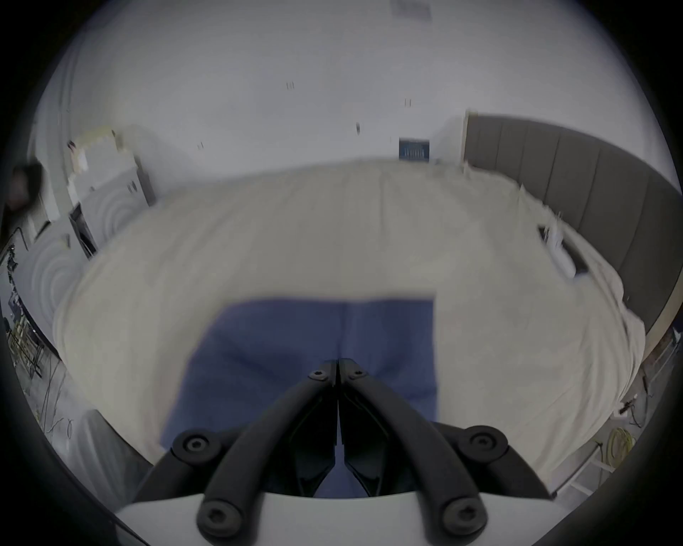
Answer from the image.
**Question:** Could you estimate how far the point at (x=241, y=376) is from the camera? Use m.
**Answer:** 0.167 m

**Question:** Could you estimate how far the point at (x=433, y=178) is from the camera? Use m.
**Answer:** 0.584 m

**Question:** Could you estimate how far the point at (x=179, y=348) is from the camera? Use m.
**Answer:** 0.191 m

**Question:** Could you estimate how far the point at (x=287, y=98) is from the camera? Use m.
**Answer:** 0.773 m

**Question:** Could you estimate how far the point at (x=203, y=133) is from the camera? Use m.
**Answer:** 0.849 m

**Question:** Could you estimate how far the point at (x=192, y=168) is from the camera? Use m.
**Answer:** 0.988 m

